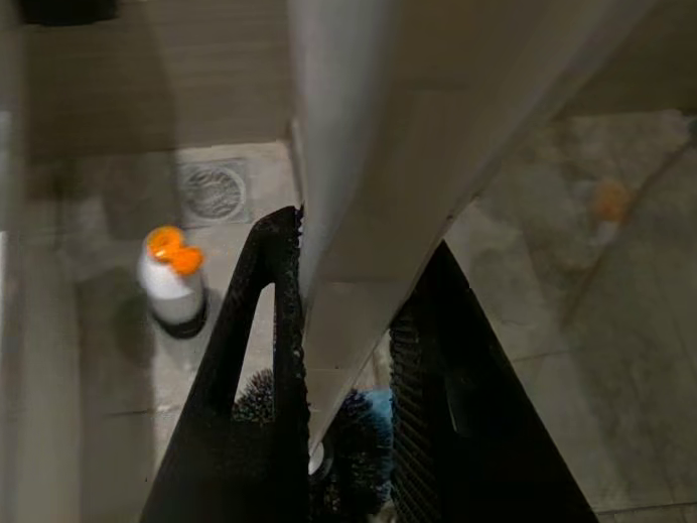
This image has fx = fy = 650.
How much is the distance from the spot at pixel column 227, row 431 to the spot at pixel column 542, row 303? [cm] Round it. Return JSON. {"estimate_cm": 83}
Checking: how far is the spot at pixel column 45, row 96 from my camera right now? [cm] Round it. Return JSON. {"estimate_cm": 73}
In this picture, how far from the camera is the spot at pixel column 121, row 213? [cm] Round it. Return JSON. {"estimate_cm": 85}
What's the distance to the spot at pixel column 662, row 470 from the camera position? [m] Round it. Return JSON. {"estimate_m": 0.80}
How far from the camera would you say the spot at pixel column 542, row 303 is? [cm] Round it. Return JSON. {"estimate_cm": 87}
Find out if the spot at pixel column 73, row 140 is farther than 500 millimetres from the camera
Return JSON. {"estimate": true}
